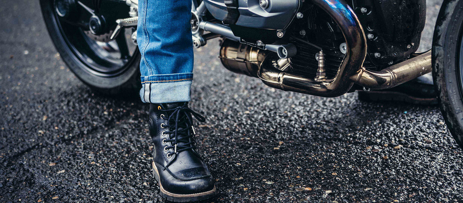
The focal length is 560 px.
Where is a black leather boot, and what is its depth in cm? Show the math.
Position in the image: (405, 93)
Edges: (358, 96), (435, 90)
Size in the image = √((435 − 358)² + (96 − 90)²) = 77 px
True size ≈ 28.8 cm
Distance = focal length × true size / size in the image = 560 × 28.8 / 77 = 209.5 cm
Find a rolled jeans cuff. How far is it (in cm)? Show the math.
Position in the image: (166, 88)
Edges: (140, 91), (190, 85)
Size in the image = √((190 − 140)² + (91 − 85)²) = 50 px
True size ≈ 16.0 cm
Distance = focal length × true size / size in the image = 560 × 16.0 / 50 = 179.2 cm
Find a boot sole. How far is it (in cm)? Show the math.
Position in the image: (395, 98)
Edges: (358, 94), (438, 102)
Size in the image = √((438 − 358)² + (102 − 94)²) = 80 px
True size ≈ 30.7 cm
Distance = focal length × true size / size in the image = 560 × 30.7 / 80 = 214.9 cm
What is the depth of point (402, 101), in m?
2.142
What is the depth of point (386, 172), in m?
1.732
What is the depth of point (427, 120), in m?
2.004
